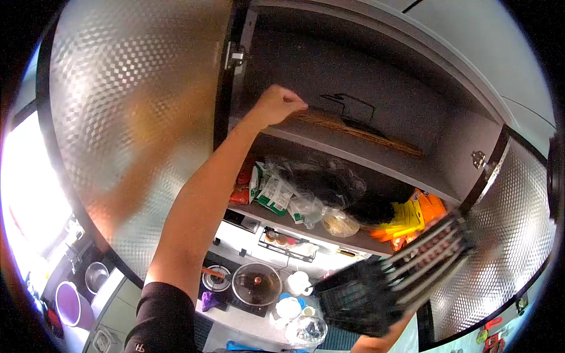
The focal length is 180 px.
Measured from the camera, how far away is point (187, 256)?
0.208 m

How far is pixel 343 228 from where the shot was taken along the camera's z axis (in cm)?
53.3

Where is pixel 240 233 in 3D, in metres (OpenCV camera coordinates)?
(-0.377, 0.471, 1.479)

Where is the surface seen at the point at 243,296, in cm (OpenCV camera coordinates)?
(-27.6, 80.3, 102.9)

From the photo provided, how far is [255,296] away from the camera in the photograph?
1042mm

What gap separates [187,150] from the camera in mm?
453

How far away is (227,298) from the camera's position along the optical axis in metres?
1.005

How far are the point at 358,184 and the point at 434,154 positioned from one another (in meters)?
0.337

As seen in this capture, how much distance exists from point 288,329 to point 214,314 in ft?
1.691

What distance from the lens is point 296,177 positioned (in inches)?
23.94

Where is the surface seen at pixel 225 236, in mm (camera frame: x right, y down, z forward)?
(-494, 477, 1404)

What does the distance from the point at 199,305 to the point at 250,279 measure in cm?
43.8

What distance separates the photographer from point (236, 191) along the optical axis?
0.585m

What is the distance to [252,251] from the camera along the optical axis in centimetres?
132.6

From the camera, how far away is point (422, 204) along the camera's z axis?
0.511 metres

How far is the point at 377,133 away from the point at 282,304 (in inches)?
39.07
